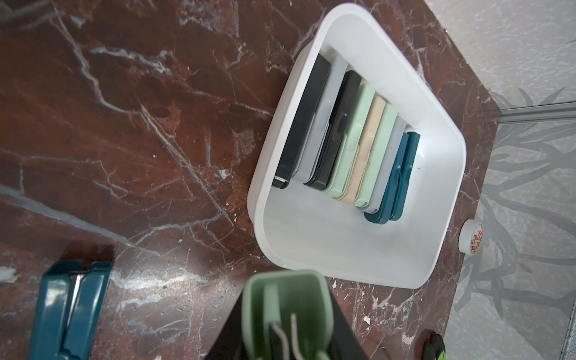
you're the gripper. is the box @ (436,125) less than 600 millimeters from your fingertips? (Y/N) Y
